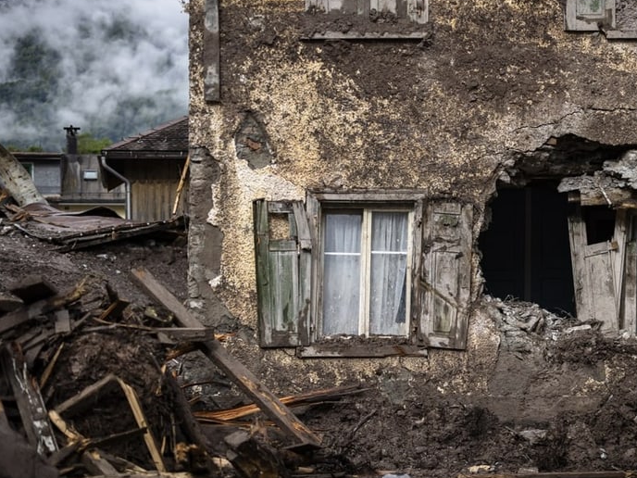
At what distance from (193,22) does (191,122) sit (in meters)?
0.90

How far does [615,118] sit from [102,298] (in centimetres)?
483

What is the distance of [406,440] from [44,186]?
47.5m

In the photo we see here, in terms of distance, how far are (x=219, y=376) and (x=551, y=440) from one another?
2.97 m

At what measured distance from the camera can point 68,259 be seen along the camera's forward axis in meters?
16.2

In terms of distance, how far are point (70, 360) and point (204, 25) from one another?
3.68m

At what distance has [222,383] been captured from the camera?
9.33 m

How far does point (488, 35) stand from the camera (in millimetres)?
9235

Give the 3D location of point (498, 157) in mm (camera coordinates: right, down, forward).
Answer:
(1631, -742, 9288)

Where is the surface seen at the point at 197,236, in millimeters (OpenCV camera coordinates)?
(-1089, -22, 9361)

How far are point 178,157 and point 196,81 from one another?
14.8 metres

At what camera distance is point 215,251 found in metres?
9.38

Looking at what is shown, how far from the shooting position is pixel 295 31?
926 centimetres

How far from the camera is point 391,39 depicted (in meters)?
9.21

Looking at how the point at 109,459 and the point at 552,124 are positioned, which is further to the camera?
the point at 552,124

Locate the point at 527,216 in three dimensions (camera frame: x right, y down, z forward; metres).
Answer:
(2.80, -0.30, 13.75)

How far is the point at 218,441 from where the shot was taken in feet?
26.8

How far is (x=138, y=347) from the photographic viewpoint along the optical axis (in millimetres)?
7054

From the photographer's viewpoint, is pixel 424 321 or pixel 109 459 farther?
pixel 424 321

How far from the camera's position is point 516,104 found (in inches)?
364

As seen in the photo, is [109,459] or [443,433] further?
[443,433]
